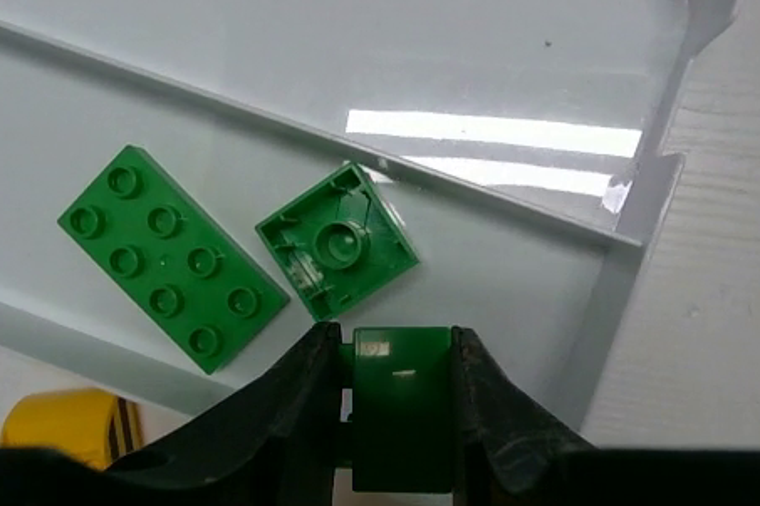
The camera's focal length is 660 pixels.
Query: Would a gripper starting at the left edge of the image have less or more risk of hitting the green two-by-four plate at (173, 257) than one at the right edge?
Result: more
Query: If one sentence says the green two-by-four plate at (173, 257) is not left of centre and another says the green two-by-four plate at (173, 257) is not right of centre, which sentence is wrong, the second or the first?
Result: the first
